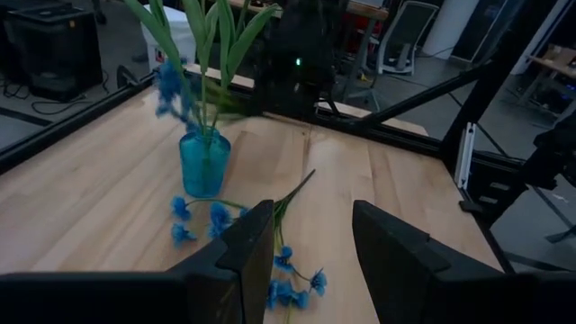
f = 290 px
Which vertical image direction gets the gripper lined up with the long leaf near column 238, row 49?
Up.
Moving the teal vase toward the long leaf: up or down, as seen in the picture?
Up.
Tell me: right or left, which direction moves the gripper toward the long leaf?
Left.
